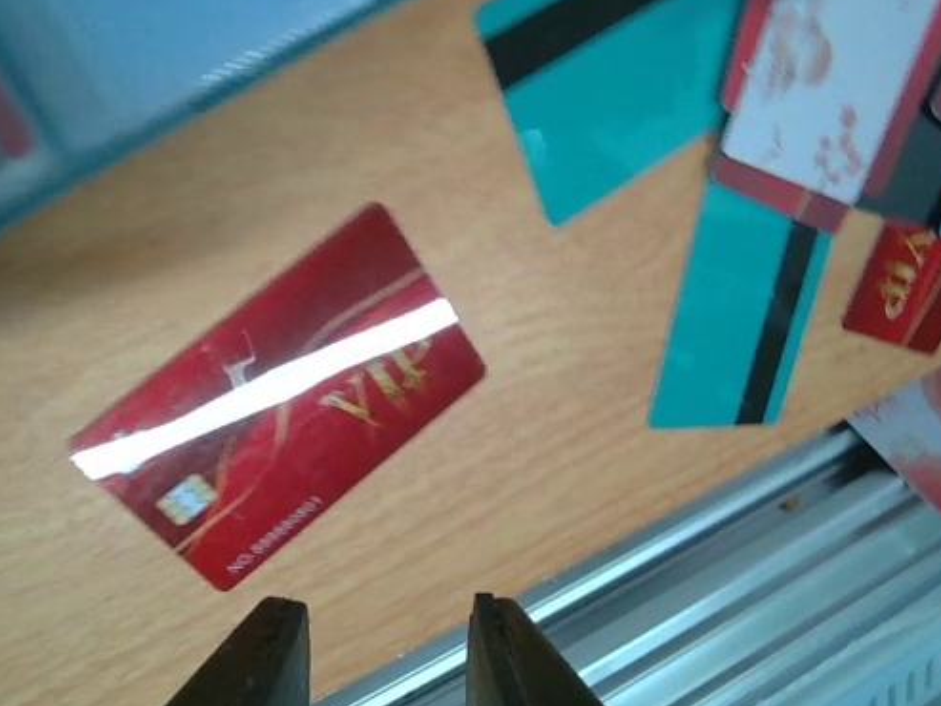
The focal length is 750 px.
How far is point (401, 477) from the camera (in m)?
0.19
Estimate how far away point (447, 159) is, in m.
0.17
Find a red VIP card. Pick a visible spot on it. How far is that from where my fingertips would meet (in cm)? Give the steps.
Where the fingertips would meet: at (388, 638), depth ≈ 9.5 cm
Red VIP card: at (260, 426), depth ≈ 16.9 cm
Ahead = object depth - fingertip depth = 16.9 - 9.5 = 7.4 cm
Right of the fingertips ≈ -2.8 cm
Down from the fingertips ≈ -2.2 cm
Straight-line distance = √(ahead² + right² + down²) = √(7.4² + (-2.8)² + (-2.2)²) = 8.2 cm
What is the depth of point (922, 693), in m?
0.32
